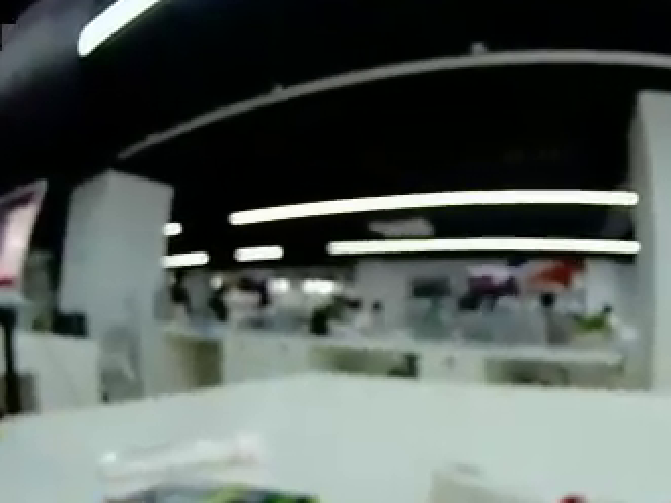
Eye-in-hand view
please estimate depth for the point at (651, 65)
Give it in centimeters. It's about 217.0cm away.
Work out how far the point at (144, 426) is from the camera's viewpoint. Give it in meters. 0.561m or so.
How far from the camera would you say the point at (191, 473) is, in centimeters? Somewhere near 39.0cm.
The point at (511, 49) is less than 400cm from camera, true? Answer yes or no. yes
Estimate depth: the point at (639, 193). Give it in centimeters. 260.5cm.
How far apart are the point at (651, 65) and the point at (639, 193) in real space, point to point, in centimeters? About 99.3cm apart.
